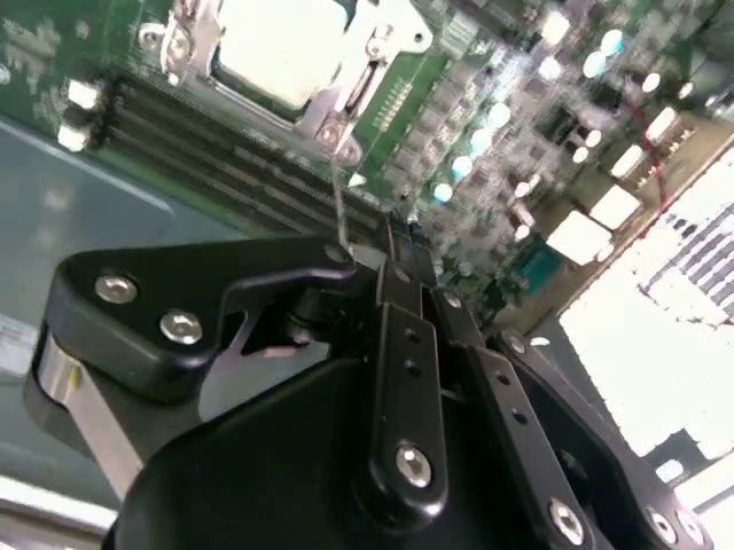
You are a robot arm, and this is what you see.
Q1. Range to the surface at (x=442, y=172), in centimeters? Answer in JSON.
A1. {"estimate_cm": 21.1}

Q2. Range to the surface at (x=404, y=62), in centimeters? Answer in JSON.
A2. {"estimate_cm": 18.7}

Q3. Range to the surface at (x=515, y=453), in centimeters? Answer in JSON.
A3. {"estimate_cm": 7.2}

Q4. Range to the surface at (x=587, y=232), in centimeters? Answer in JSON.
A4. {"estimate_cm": 19.5}

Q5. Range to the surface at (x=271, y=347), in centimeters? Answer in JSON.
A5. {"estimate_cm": 10.4}

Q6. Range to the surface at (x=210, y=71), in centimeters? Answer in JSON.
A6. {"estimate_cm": 18.4}

